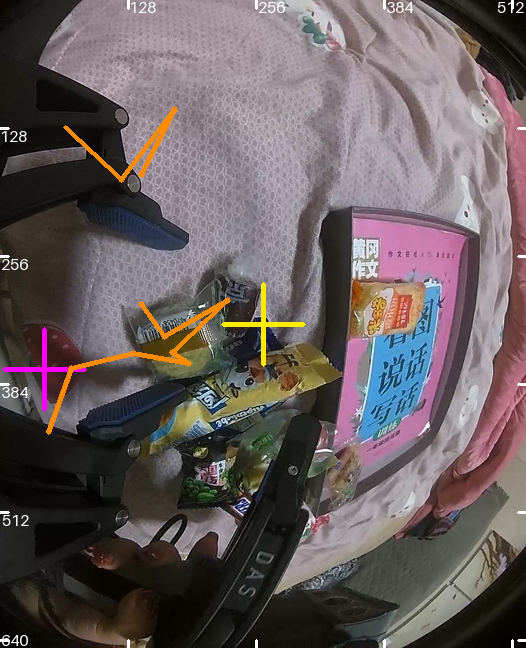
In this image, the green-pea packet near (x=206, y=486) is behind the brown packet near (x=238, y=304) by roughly 23mm.
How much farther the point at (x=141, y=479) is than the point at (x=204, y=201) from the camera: 34mm.
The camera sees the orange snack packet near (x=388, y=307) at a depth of 148mm.
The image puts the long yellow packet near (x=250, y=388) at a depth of 117mm.
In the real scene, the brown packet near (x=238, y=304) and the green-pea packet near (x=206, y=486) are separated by 131mm, point to point.
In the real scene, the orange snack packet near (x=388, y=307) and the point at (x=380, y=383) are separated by 97mm, point to point.
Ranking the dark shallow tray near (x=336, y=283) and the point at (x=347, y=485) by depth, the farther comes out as the point at (x=347, y=485).
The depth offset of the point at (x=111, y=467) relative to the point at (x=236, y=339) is -70mm.
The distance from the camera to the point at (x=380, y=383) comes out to 208mm.
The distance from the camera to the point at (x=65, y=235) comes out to 98mm.
